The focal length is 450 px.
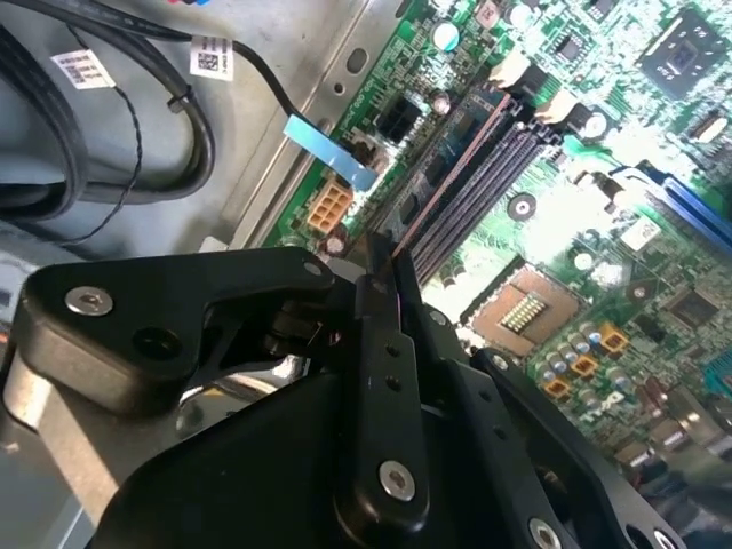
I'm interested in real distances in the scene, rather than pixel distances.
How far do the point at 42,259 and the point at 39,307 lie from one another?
0.105m

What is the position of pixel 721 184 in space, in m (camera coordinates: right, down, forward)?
(0.144, -0.036, 0.181)

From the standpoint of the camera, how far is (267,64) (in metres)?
0.158

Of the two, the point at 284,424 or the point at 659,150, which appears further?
the point at 659,150

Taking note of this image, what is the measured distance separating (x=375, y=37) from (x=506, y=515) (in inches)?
6.08

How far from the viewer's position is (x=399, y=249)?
6.05 inches

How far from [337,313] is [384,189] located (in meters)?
0.077

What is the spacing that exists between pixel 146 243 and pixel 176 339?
0.154 m

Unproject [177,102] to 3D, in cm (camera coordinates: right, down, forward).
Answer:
(-6.7, -6.2, 16.2)

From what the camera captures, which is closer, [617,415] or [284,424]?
[284,424]

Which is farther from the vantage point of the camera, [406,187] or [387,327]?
[406,187]

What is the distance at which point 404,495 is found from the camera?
2.42 inches

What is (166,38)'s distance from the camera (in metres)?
0.149

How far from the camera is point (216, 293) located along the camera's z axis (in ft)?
0.284

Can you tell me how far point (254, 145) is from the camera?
18.4 centimetres

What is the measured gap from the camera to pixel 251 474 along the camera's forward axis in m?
0.062

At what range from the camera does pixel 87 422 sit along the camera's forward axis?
0.063 meters
